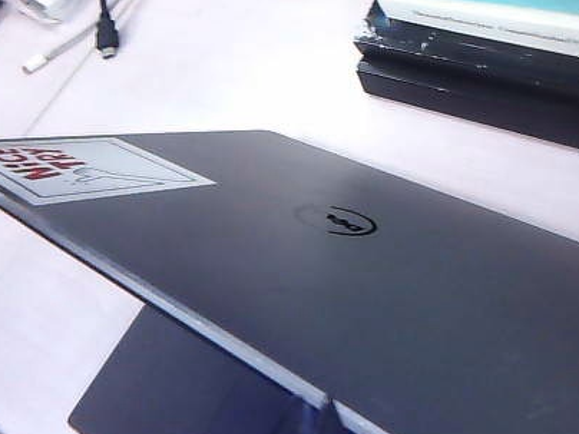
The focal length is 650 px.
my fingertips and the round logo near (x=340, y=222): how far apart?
approx. 20.8 cm
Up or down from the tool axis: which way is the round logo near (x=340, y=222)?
down
